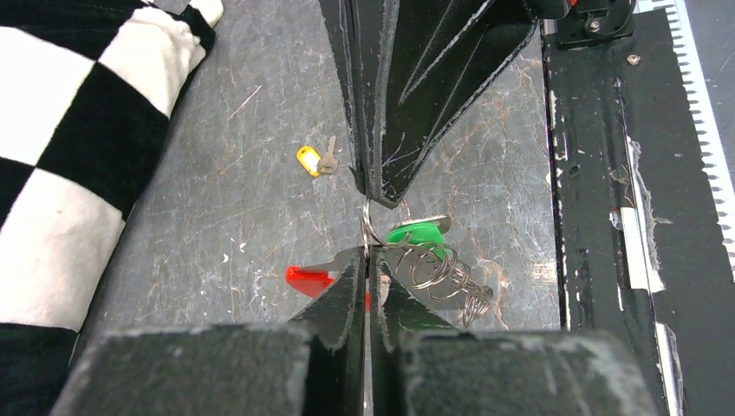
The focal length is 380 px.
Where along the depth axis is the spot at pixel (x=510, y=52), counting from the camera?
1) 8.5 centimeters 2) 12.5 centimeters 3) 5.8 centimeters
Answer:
2) 12.5 centimeters
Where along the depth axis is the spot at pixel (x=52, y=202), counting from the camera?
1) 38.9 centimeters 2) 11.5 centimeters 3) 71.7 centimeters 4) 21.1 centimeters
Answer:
1) 38.9 centimeters
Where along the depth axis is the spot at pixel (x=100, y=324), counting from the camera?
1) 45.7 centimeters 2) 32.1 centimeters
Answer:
1) 45.7 centimeters
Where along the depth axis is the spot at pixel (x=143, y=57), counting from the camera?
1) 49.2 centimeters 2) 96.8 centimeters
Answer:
1) 49.2 centimeters
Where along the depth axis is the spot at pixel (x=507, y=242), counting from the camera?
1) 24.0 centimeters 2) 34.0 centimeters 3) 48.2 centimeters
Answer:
2) 34.0 centimeters
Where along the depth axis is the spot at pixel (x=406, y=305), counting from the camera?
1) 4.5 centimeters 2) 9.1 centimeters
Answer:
2) 9.1 centimeters
